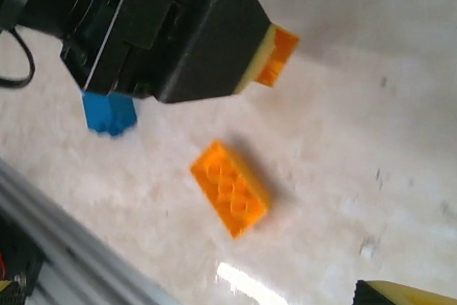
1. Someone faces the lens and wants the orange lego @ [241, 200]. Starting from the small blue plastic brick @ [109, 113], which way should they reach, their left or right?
left
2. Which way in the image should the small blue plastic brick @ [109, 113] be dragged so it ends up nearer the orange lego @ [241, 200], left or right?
right
